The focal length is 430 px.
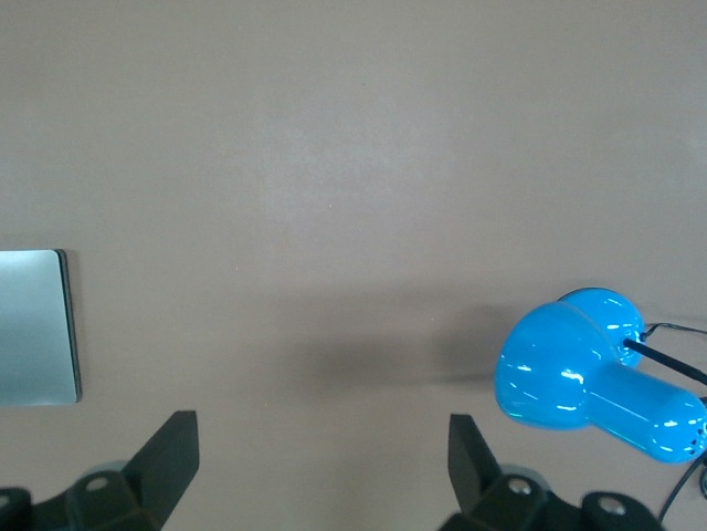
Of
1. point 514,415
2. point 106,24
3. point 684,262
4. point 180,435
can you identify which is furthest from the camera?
point 684,262

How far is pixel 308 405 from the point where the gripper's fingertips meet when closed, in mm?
446

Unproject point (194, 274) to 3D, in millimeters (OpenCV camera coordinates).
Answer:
(-214, 10, 565)

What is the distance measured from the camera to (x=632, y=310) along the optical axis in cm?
56.0

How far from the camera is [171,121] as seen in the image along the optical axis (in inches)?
21.33

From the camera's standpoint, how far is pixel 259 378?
0.583 meters

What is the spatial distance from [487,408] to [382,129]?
0.401 meters

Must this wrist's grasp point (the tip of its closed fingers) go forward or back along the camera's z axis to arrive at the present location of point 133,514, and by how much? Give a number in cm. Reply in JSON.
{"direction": "back", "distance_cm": 7.4}

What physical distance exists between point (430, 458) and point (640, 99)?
54.9cm

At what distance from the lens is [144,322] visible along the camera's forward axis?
573mm

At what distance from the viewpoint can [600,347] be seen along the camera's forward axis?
34.1 cm

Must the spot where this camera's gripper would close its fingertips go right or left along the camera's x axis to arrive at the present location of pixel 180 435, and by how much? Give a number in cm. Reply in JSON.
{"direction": "left", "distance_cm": 4.5}

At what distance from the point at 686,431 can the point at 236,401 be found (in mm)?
496

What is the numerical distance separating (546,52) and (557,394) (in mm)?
426

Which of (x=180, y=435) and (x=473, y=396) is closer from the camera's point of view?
(x=180, y=435)

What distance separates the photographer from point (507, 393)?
0.356m

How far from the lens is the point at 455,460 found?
141 mm

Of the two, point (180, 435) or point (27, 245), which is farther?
point (27, 245)

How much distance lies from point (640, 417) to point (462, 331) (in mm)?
289

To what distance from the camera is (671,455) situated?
0.282 metres

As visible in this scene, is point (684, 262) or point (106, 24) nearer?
point (106, 24)

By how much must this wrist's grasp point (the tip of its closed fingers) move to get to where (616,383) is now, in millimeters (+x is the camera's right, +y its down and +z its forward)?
(203, 26, 148)

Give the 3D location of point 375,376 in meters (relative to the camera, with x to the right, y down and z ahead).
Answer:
(0.026, 0.149, 0.582)

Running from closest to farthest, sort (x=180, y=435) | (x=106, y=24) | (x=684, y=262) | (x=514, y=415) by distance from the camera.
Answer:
1. (x=180, y=435)
2. (x=514, y=415)
3. (x=106, y=24)
4. (x=684, y=262)

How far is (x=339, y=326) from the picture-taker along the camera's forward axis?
574 mm

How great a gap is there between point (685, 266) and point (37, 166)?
862 mm

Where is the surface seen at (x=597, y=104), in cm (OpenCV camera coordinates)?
(30.7, -20.7, 53.9)
